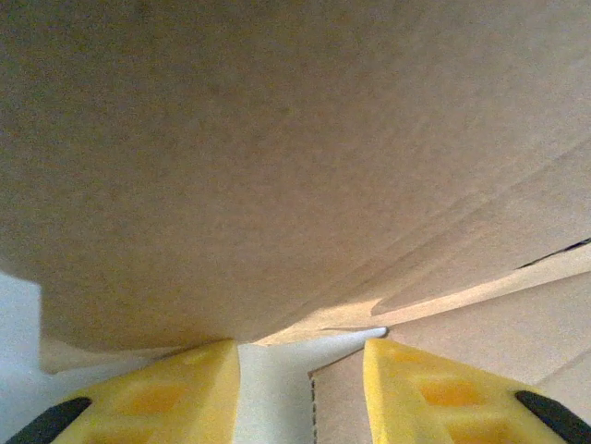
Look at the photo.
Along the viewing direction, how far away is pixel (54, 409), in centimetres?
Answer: 6.0 cm.
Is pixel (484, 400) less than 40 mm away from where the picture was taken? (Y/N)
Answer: N.
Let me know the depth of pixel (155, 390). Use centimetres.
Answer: 7.1 cm.
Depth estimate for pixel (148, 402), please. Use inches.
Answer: 2.7 in.
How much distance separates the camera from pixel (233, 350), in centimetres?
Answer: 8.5 cm.
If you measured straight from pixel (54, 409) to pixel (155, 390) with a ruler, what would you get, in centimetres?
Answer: 1.7 cm.
